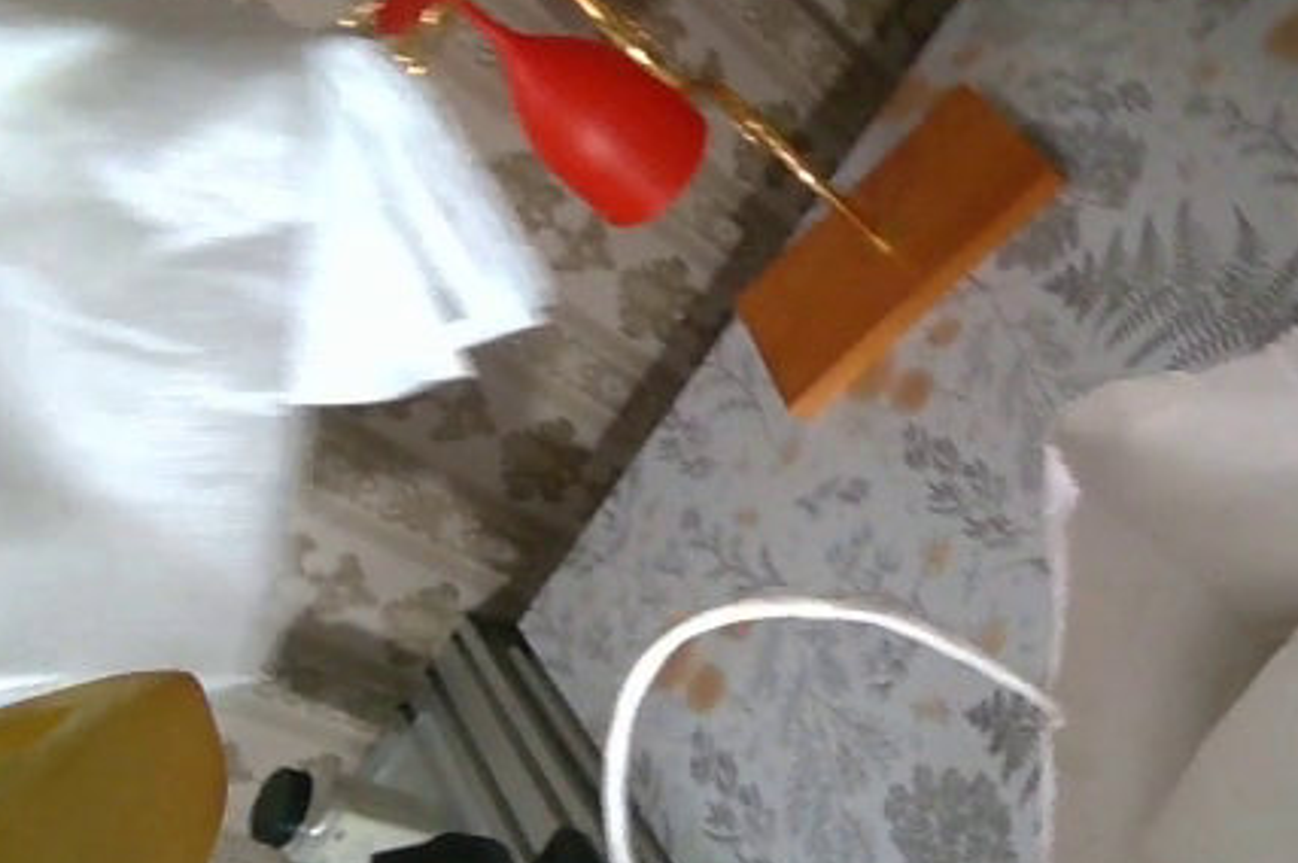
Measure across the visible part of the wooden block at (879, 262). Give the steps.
True span ≈ 20.9 cm
Endpoints: (770, 368), (1015, 132)
Apparent span = √((1015 - 770)² + (368 - 132)²) = 340 px
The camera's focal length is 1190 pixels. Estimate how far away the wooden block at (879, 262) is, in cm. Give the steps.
Depth = focal length × true span / apparent span = 1190 × 20.9 / 340 = 73.2 cm
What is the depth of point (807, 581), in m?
0.656
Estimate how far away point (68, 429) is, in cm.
16.6
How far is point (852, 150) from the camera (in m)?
0.923
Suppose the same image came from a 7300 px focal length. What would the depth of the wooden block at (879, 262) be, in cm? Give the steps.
Depth = focal length × true span / apparent span = 7300 × 20.9 / 340 = 448.7 cm
